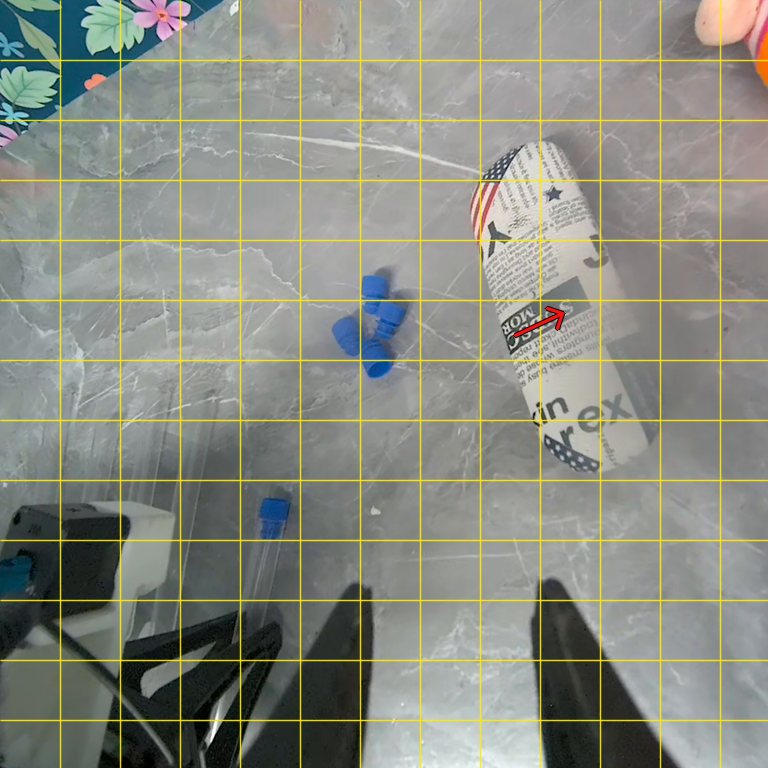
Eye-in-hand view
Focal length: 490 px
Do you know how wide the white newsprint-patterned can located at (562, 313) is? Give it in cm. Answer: 5.7
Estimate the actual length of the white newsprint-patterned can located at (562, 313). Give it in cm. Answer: 15.4
